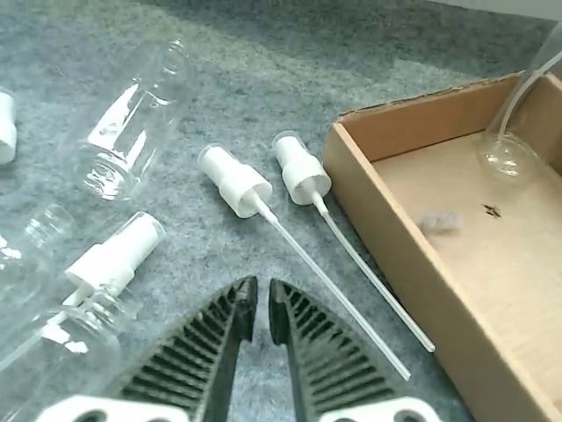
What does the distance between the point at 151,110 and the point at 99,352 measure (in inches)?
5.75

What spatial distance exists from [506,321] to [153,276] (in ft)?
0.55

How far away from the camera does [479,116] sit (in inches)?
9.84

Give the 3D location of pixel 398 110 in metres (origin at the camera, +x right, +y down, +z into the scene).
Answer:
(0.058, -0.054, 0.213)

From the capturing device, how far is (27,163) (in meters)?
0.21

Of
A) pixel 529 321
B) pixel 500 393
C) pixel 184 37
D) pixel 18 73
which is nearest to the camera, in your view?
pixel 500 393

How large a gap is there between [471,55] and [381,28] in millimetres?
75

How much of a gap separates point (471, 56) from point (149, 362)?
12.96 inches

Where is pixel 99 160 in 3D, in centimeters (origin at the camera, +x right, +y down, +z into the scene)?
(-9.4, -2.5, 19.5)

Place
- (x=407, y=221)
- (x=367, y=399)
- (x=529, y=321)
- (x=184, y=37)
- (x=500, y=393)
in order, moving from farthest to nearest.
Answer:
(x=184, y=37)
(x=529, y=321)
(x=407, y=221)
(x=500, y=393)
(x=367, y=399)

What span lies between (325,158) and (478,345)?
4.47 inches

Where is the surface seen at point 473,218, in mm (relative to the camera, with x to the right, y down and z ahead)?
(101, 4, 220)

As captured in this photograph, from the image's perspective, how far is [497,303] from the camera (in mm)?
192

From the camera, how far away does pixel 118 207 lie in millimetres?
204

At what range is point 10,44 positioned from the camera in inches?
10.57

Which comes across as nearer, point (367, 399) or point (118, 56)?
point (367, 399)

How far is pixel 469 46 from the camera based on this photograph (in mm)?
325

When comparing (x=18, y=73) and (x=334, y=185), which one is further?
(x=18, y=73)

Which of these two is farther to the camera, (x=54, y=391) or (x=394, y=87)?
(x=394, y=87)

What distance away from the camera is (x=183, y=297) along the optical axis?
0.590ft

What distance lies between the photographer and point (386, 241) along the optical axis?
0.18 m

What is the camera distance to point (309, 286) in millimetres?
187

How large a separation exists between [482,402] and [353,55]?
24.5cm
